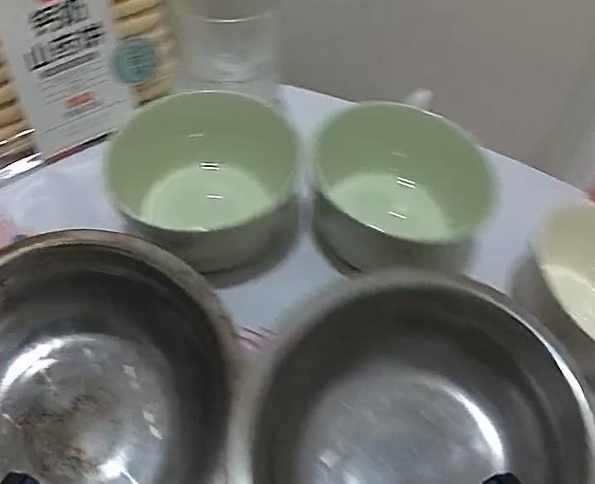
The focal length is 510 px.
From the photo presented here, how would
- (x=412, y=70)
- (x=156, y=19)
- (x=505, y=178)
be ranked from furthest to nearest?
(x=412, y=70), (x=505, y=178), (x=156, y=19)

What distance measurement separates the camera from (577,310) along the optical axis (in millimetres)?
321

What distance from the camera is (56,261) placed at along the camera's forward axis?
0.831 ft

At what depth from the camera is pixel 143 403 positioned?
9.99 inches

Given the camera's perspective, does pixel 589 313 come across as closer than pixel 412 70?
Yes

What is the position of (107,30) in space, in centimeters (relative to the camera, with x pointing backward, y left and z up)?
(-33.2, 13.2, 15.9)

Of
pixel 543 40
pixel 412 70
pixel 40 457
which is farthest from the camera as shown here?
pixel 412 70

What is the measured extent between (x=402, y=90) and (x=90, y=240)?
904 mm

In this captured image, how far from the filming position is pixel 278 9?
0.988 ft

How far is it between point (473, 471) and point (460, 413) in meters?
0.035

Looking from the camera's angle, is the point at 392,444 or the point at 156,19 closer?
the point at 392,444

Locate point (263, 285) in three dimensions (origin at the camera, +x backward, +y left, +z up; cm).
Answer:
(-30.8, 2.1, -2.6)

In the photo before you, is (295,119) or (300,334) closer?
(300,334)

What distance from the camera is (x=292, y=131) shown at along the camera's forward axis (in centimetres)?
30.2

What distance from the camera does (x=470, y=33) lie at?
0.881 m

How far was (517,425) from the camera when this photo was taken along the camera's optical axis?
0.818 feet

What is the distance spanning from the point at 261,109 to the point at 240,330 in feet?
0.458

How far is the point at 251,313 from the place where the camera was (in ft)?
0.968

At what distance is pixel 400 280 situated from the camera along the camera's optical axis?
25.5cm

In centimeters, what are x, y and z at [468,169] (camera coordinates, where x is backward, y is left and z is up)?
(-32.2, -11.2, 5.0)

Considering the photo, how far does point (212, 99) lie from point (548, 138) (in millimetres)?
893

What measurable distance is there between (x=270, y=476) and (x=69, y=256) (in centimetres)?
15.5

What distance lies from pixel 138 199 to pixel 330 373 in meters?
0.167
